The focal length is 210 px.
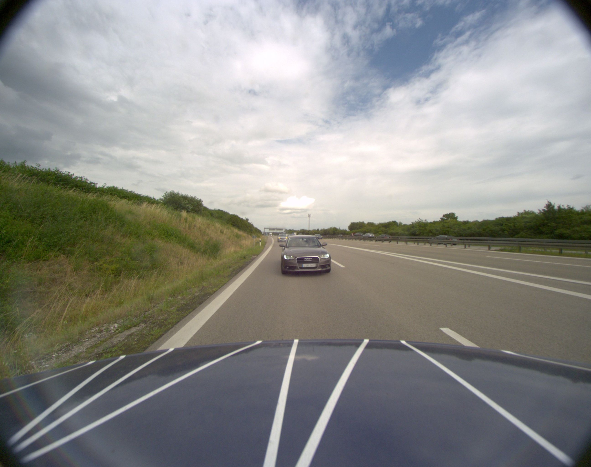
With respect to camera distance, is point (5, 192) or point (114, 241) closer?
point (5, 192)

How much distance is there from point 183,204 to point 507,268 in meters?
47.9

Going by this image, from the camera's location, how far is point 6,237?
5.73 m

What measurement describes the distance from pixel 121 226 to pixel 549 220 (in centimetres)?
4641

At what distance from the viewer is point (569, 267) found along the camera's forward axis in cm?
873

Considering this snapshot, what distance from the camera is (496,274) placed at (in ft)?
24.5

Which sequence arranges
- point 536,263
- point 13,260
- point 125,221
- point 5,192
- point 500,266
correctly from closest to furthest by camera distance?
1. point 13,260
2. point 5,192
3. point 500,266
4. point 536,263
5. point 125,221

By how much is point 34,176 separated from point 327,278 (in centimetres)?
2365

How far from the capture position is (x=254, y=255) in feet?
53.1

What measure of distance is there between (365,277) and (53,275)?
9.75 metres

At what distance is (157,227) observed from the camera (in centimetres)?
1447

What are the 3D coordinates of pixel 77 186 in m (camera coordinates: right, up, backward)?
(-19.47, 4.40, -18.43)

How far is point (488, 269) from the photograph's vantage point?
339 inches

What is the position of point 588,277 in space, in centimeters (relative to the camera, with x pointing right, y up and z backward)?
(966, -139, -687)

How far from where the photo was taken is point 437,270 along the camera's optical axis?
28.1 feet

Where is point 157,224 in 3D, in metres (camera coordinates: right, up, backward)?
(-10.81, 0.87, -16.11)

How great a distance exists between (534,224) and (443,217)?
46453 millimetres

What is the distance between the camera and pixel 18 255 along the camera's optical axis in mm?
5872

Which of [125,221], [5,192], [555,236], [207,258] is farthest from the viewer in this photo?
[555,236]

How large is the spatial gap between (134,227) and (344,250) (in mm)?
15303

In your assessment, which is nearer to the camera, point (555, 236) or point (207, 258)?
point (207, 258)

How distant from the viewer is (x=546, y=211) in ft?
90.5

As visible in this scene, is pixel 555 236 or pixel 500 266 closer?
pixel 500 266
